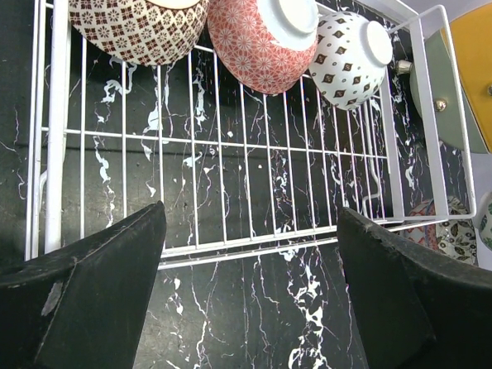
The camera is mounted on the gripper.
> Tell me which way, left or right, the TCP should go for the brown-patterned bowl at <140, 31>.
Left
> Tell me the along-axis distance from the gripper's tips to the brown-patterned bowl at <140, 31>.
5.0 inches
